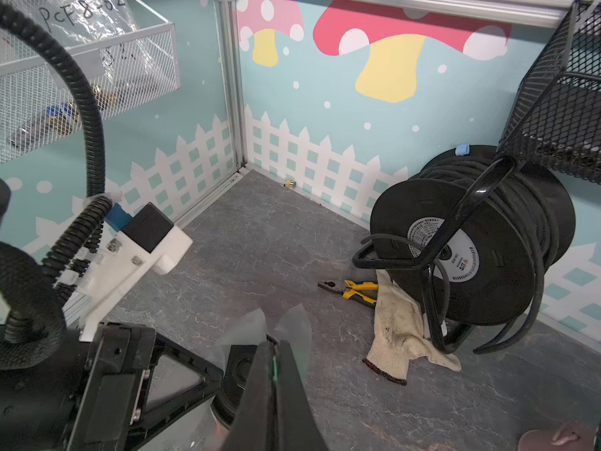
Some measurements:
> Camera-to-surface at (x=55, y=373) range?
Close to 4.8 in.
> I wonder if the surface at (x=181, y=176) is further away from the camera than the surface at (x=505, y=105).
yes
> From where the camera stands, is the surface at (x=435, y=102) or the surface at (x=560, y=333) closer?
It looks like the surface at (x=435, y=102) is nearer.
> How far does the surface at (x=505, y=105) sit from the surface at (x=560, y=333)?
Approximately 16.7 in.
